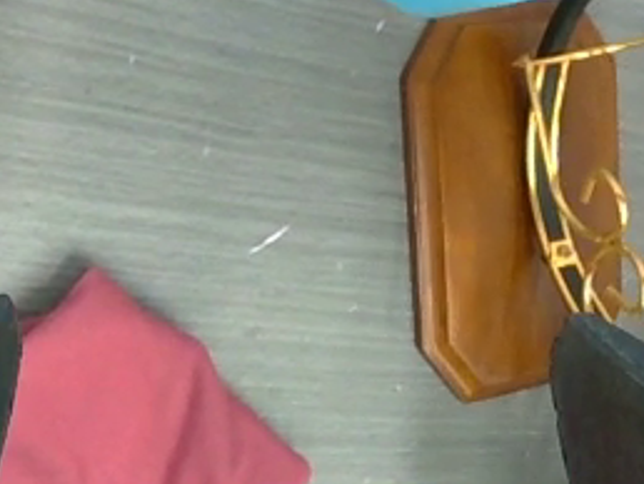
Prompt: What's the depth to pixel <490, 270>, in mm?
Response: It's roughly 531 mm from the lens.

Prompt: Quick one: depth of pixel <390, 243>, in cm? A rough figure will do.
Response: That's 52 cm.

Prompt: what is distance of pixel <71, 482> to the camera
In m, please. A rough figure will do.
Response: I'd say 0.44 m.

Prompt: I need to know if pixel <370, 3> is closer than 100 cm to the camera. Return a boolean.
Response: true

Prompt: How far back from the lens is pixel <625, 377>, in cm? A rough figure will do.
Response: That's 12 cm.

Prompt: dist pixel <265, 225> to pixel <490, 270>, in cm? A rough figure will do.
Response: roughly 13 cm

